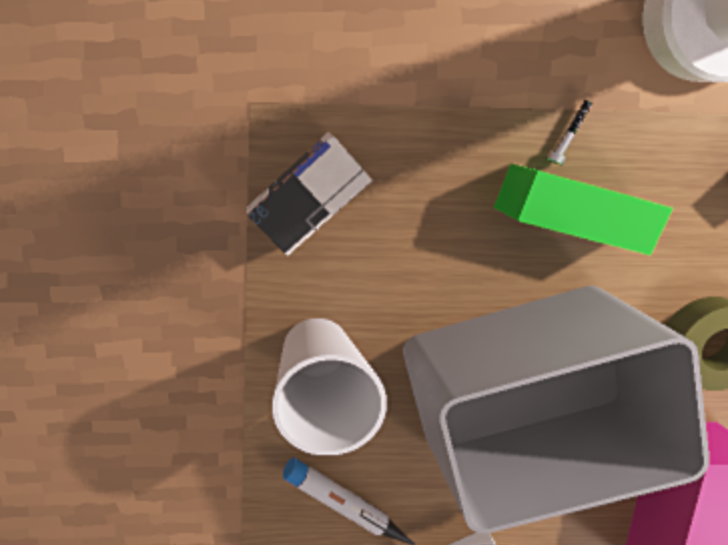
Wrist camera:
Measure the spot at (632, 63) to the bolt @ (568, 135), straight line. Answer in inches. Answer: 2.3
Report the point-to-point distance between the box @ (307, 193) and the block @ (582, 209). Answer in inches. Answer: 6.4
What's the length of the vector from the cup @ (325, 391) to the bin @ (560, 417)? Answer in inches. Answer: 7.0
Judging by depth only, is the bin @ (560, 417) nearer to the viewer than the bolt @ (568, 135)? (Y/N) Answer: N
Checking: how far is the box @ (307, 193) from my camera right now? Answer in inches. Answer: 13.9
